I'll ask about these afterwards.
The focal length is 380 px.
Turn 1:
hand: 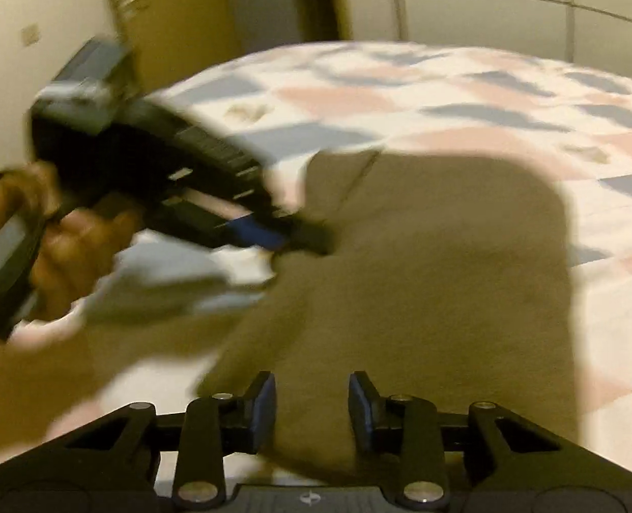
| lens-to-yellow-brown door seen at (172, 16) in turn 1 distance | 64.9 in. |
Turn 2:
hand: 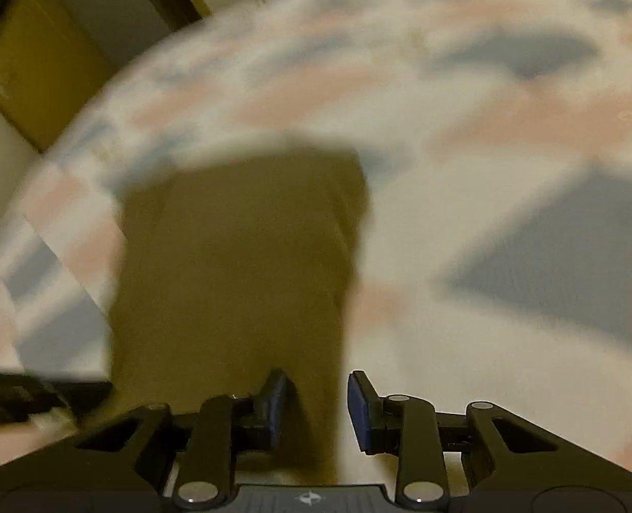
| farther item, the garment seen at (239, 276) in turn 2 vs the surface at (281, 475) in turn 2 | The garment seen at (239, 276) in turn 2. |
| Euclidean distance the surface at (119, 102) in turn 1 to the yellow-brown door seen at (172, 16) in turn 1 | 80.8 in. |
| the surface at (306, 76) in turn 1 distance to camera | 25.8 in. |
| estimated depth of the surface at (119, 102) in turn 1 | 6.0 in. |
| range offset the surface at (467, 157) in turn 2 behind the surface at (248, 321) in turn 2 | 2.2 in. |
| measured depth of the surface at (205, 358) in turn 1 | 8.4 in. |
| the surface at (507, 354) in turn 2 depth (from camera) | 5.9 in. |
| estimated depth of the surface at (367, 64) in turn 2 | 15.6 in. |
